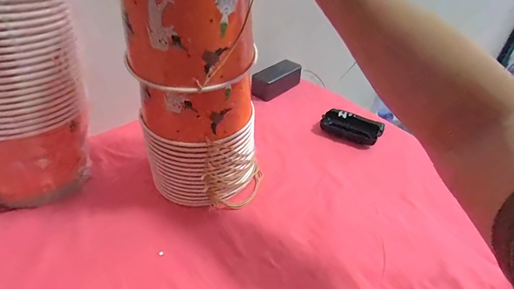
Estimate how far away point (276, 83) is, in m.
0.72
